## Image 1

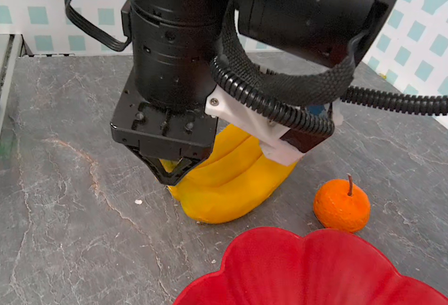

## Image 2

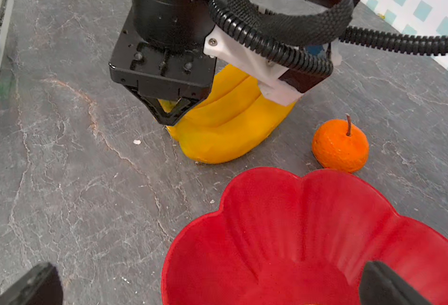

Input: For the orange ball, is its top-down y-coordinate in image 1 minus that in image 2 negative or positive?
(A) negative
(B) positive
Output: B
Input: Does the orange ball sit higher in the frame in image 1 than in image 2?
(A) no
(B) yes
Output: A
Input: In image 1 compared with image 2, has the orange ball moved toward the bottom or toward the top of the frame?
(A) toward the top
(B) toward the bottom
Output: B
